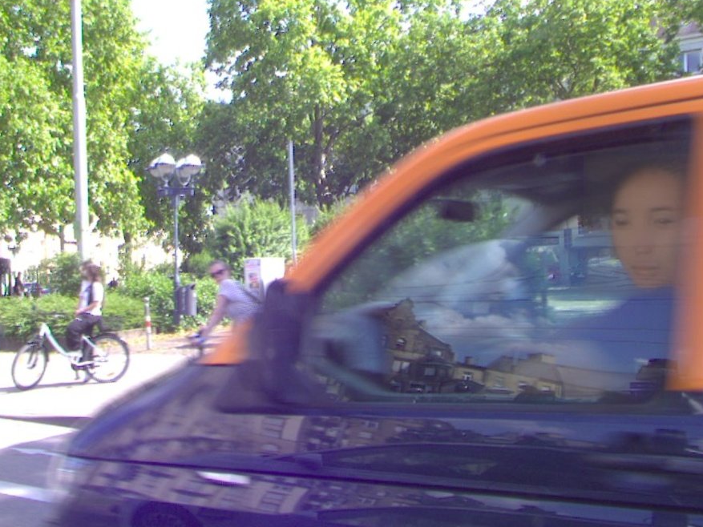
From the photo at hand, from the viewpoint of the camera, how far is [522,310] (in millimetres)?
1918

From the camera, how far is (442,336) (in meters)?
1.83

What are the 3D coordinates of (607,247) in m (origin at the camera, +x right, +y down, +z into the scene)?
(0.59, -0.04, 1.97)

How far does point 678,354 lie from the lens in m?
1.69

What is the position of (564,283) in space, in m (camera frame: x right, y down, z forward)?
(0.43, 0.04, 1.72)

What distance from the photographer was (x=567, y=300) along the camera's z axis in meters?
1.85

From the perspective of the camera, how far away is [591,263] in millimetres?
1738

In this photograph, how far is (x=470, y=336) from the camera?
2006 millimetres

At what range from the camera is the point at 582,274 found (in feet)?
5.56

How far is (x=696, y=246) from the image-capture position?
68.7 inches

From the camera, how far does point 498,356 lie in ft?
7.58

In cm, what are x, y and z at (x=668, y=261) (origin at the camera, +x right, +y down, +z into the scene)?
(69, 0, 185)
